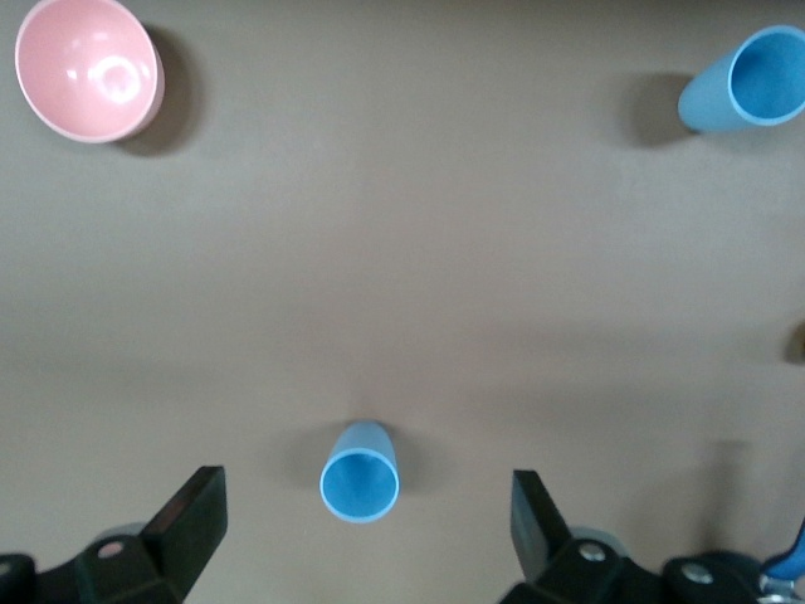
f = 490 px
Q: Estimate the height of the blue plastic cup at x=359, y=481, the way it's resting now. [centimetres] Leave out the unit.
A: 9.9
